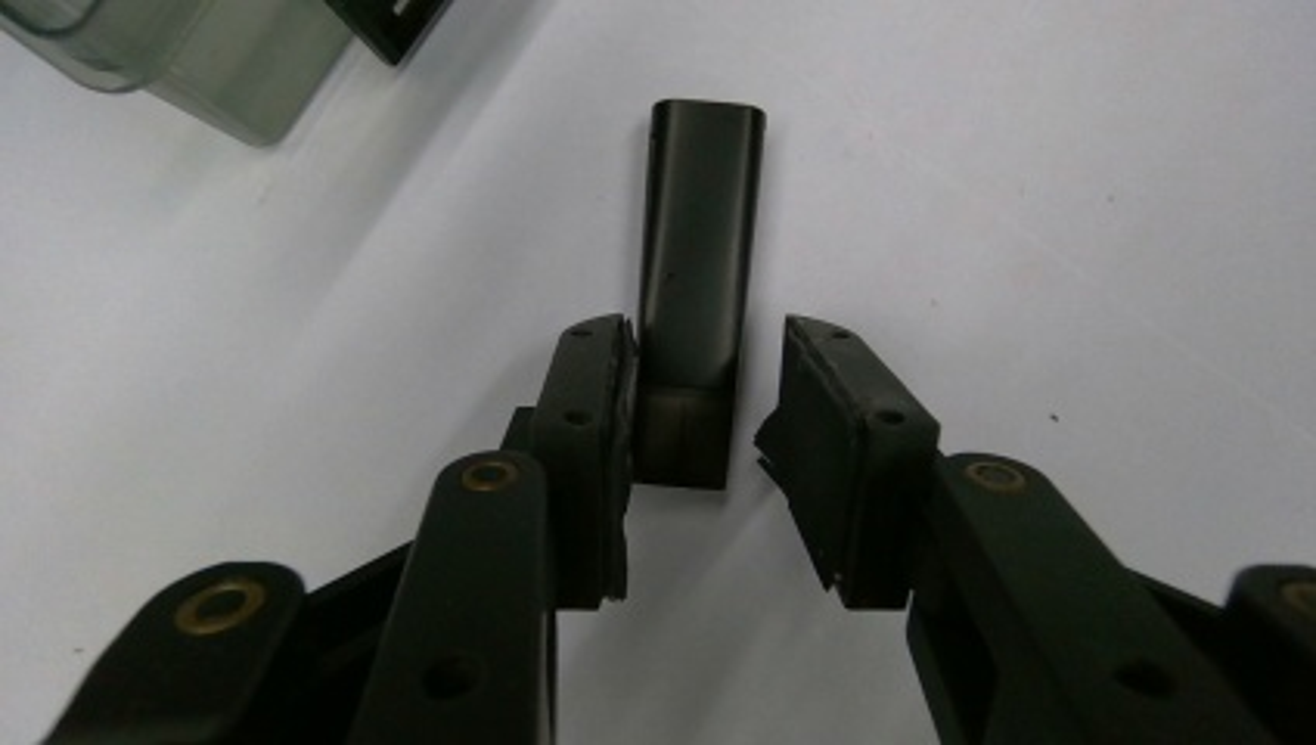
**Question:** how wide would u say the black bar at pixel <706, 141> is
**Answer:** 1.6 cm

